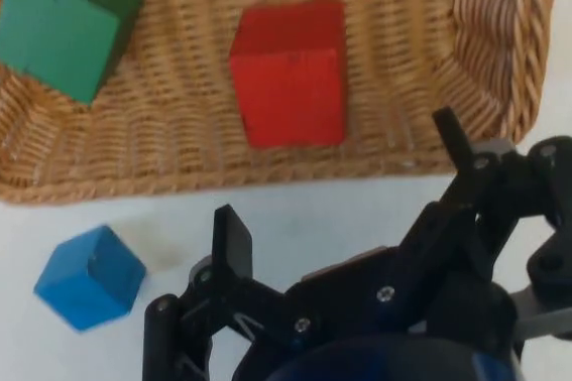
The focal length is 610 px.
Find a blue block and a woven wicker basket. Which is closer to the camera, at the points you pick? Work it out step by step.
Blue block: pixel (89, 277), depth ~ 40.3 cm
Woven wicker basket: pixel (179, 166), depth ~ 32.4 cm
Compare the depths: 32.4 < 40.3
Closer to the camera: woven wicker basket
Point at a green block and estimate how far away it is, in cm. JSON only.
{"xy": [56, 41], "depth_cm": 27.5}
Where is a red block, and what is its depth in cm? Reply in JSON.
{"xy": [290, 73], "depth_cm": 27.3}
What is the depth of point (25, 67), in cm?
28.6
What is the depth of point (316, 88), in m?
0.276
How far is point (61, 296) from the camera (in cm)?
41.8
